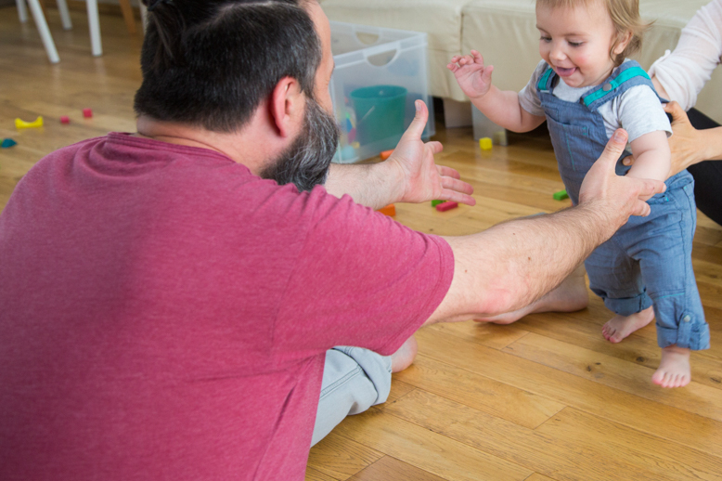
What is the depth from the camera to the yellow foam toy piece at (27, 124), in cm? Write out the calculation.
Opposite edges: (15, 124), (43, 121)
True size across the line of sight ≈ 10.2 cm
Size in the image = √((43 − 15)² + (124 − 121)²) = 28 px
Focal length ≈ 860 px
Distance = focal length × true size / size in the image = 860 × 10.2 / 28 = 313.3 cm
